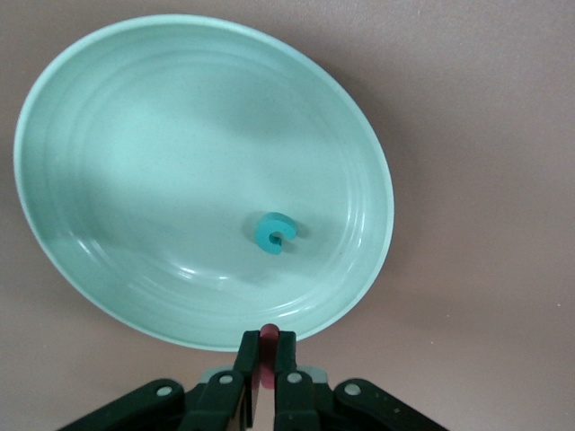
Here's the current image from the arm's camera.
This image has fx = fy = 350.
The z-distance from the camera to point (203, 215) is 206 millimetres.
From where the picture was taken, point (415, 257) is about 223 millimetres away.
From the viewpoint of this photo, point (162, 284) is 228 millimetres away.
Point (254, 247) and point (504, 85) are 159 millimetres apart.
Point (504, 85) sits 171 millimetres from the camera.
